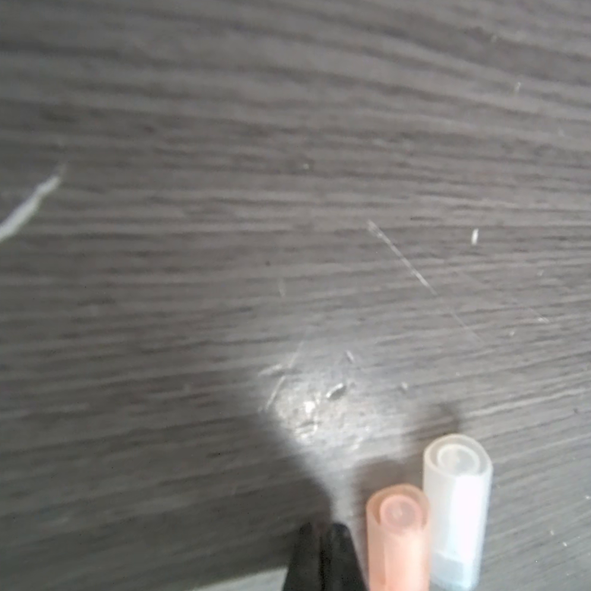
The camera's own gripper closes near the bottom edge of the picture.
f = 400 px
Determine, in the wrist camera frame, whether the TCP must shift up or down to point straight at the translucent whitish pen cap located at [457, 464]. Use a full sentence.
Seen from the hand camera, aiming at the translucent whitish pen cap located at [457, 464] calls for a shift up.

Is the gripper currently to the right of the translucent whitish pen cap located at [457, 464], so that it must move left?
no

